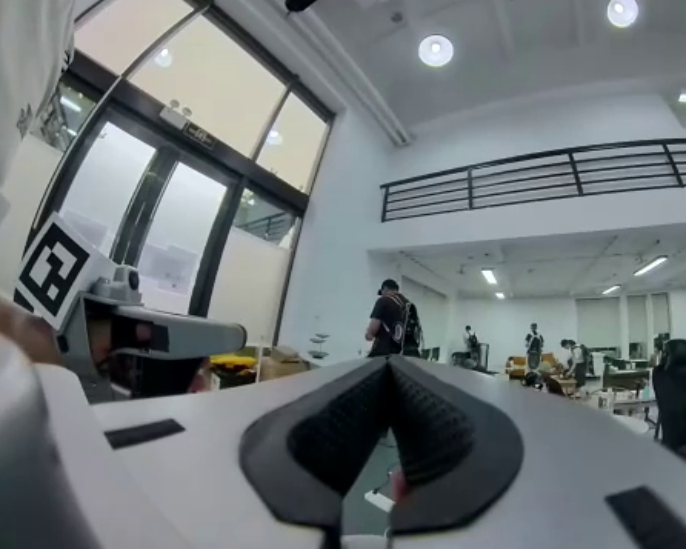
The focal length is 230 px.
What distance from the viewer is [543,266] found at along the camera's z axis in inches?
138.42

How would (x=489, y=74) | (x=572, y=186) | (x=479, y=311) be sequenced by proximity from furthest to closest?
(x=479, y=311) > (x=489, y=74) > (x=572, y=186)

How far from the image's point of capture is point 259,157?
2808 mm

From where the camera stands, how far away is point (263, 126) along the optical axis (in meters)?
2.796

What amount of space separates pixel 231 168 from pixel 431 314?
6.219 meters

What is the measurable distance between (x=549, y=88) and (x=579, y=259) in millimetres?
3087

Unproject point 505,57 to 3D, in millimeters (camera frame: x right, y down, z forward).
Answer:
(2732, -3870, 2404)

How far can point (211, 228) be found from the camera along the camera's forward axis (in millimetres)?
2427

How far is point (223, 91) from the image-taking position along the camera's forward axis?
91.42 inches

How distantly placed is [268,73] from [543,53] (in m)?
4.814

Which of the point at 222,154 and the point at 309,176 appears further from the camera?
the point at 309,176

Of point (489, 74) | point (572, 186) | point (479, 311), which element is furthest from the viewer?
point (479, 311)

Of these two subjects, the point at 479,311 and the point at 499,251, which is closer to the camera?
the point at 499,251

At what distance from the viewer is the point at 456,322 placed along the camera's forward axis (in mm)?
7683

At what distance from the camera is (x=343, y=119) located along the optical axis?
3.425 m

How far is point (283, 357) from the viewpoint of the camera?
2443 millimetres

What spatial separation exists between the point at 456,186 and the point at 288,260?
2.804 m

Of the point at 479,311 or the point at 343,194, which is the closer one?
the point at 343,194

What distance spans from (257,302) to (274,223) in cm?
102.5

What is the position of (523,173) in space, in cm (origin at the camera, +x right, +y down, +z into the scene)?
(257.6, -144.1, 250.1)

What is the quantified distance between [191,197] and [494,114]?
4.829 m

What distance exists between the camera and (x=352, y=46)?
10.350 ft

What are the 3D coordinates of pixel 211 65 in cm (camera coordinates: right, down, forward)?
(-180.0, -249.7, 212.2)
